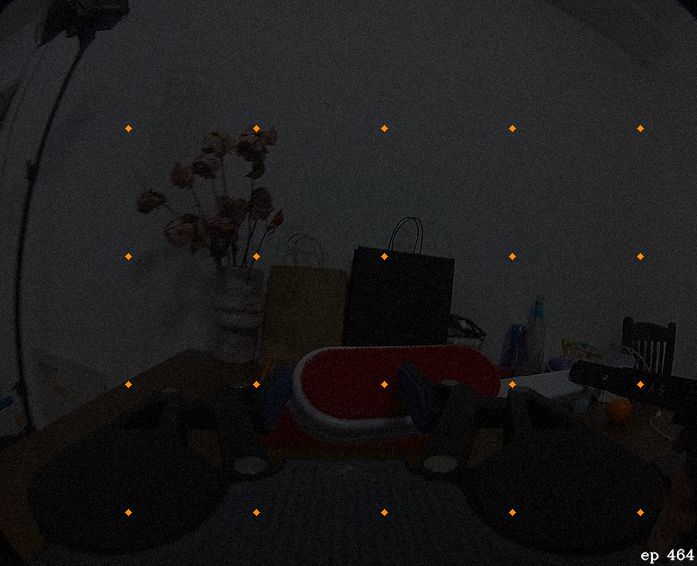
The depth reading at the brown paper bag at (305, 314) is 83 centimetres.
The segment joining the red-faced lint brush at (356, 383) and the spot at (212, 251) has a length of 71 centimetres.
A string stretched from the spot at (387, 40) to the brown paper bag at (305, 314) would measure 97 centimetres.
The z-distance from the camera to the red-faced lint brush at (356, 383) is 15 centimetres.
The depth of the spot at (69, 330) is 84 centimetres.
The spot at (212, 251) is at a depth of 75 centimetres.
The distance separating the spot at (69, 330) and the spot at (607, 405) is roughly 161 centimetres.
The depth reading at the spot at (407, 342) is 79 centimetres.
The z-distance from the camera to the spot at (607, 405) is 51 centimetres.
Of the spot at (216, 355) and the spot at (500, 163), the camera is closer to the spot at (216, 355).
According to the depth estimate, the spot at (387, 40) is 89 centimetres from the camera.
